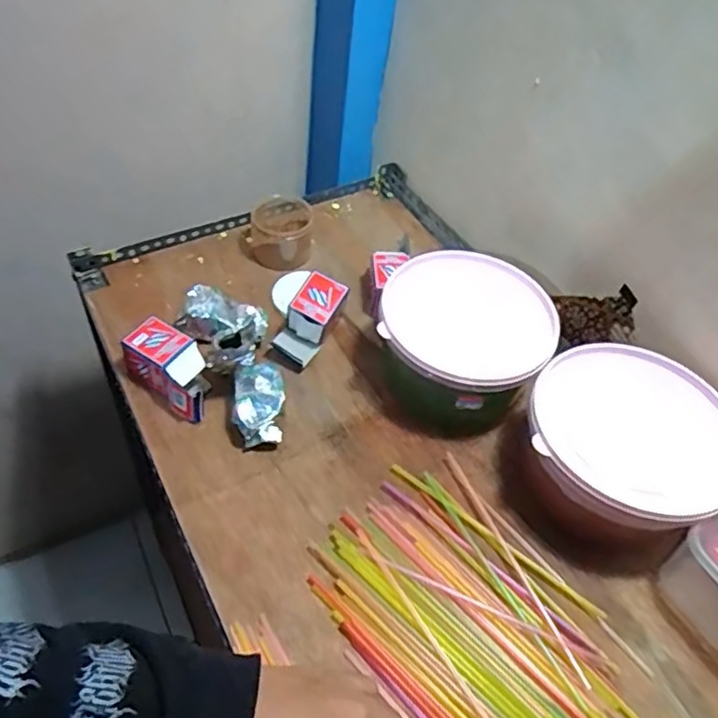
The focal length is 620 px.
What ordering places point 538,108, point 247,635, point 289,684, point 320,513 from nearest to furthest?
point 289,684, point 247,635, point 320,513, point 538,108

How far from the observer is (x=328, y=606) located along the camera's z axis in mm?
587

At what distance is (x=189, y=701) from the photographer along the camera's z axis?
41.9cm

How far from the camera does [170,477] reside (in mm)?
640

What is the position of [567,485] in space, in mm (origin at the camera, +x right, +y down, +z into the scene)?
(190, 115, 601)

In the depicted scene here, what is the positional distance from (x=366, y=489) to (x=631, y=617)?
267mm

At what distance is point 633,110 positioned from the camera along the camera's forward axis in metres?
0.635

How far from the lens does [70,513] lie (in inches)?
60.51

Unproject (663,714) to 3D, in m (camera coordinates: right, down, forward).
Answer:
(0.252, 0.294, 0.563)

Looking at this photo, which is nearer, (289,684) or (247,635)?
(289,684)

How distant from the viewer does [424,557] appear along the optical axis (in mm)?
616

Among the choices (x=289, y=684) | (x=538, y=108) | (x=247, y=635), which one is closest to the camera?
(x=289, y=684)

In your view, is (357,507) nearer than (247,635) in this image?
No

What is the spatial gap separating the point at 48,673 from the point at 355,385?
0.442 meters

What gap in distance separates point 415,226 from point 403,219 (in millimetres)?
22

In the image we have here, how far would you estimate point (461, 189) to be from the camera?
87.6cm

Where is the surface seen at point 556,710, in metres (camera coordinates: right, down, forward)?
(0.160, 0.287, 0.547)

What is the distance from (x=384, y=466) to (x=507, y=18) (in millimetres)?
539

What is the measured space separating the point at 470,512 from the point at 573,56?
492mm

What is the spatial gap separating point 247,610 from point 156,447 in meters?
0.191

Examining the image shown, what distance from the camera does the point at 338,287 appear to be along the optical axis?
763 mm

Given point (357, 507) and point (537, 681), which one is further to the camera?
point (357, 507)

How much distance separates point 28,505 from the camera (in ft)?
4.821
